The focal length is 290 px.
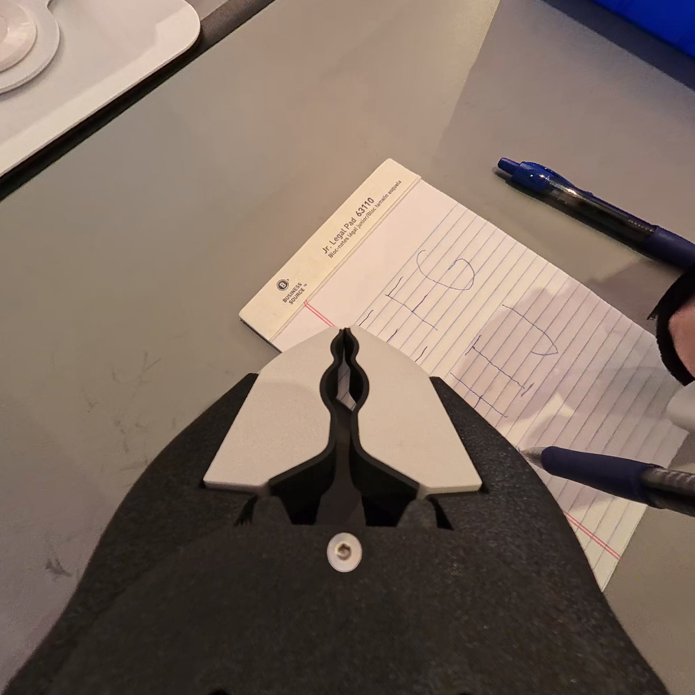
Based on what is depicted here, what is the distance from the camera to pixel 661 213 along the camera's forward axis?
168mm

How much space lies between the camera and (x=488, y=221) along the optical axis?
16.6 centimetres

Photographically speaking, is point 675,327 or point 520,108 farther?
point 520,108

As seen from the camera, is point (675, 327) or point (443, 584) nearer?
point (443, 584)

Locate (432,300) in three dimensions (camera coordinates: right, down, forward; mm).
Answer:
(45, -25, 154)

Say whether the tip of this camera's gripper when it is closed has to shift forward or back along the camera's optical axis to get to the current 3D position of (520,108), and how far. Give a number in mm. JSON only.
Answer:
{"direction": "forward", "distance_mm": 40}

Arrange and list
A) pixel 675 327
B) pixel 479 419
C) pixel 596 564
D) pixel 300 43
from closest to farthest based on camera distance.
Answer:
pixel 479 419, pixel 675 327, pixel 596 564, pixel 300 43

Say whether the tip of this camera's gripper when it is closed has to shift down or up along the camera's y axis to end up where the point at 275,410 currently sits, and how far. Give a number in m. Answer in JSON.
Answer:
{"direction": "down", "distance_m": 0.026}

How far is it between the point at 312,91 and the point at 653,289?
231 millimetres

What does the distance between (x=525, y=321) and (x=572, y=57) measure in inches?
7.66

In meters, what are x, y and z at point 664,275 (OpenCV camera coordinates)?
(0.172, -0.039, 0.159)

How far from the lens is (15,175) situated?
0.17 meters

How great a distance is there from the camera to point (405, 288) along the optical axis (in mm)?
155

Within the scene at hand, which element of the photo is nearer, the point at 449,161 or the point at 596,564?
the point at 596,564

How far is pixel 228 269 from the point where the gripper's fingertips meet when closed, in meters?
0.07

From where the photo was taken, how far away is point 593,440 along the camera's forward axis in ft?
0.45

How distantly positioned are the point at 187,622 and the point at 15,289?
20.0 centimetres

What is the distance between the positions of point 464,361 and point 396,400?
75 millimetres

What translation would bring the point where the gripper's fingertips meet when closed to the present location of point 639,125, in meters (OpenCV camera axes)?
(0.184, -0.131, 0.038)

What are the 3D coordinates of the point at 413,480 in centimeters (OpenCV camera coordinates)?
(1.5, 3.0, 6.5)

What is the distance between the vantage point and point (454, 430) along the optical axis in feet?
0.26

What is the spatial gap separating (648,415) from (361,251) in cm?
16.3

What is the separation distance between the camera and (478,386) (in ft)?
0.47

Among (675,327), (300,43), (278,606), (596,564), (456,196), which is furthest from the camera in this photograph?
(300,43)

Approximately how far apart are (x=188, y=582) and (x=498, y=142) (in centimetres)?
24.1

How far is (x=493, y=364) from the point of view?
0.479 ft

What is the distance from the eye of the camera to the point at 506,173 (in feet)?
0.57
